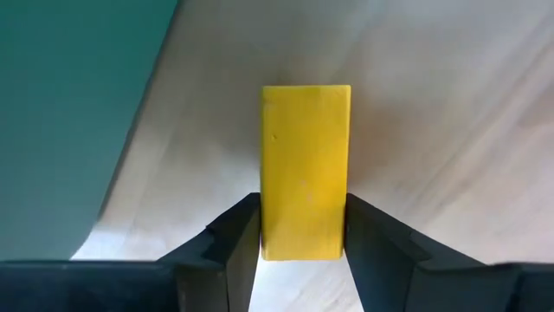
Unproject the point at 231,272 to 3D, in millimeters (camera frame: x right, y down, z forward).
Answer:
(-11, 25, 63)

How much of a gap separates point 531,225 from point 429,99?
0.065 metres

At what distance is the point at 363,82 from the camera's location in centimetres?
9.9

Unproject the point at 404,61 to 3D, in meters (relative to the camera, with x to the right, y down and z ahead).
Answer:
(0.043, -0.033, 0.094)

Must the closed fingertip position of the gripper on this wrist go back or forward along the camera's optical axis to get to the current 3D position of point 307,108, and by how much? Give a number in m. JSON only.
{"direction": "back", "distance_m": 0.019}

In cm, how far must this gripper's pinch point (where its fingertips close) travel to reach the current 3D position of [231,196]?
3.3

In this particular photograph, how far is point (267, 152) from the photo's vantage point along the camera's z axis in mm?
93

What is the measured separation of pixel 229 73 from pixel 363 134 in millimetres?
55

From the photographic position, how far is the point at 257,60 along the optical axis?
4.05 inches

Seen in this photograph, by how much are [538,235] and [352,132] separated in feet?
0.271

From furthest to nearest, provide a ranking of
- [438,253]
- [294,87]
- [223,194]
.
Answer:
1. [223,194]
2. [294,87]
3. [438,253]

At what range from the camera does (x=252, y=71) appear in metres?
0.104

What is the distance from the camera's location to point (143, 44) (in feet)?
0.330

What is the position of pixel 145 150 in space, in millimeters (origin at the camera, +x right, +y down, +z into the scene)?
(-58, -4, 122)

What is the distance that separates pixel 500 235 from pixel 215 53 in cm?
13.1

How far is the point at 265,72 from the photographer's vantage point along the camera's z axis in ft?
0.341

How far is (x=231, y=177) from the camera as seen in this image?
119 mm

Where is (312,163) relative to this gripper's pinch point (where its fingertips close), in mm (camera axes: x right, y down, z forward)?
(1, -17, -16)

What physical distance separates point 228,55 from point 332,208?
67 mm

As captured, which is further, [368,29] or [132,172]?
[132,172]

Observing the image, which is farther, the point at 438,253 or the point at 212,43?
the point at 212,43

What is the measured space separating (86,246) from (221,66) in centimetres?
12.0

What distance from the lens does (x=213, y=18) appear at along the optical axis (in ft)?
0.329

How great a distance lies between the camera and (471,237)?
0.111 metres

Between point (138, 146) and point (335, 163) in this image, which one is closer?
point (335, 163)

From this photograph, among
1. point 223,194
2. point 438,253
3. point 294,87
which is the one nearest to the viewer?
point 438,253

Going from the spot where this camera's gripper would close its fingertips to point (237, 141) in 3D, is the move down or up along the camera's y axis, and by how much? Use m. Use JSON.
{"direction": "up", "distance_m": 0.026}
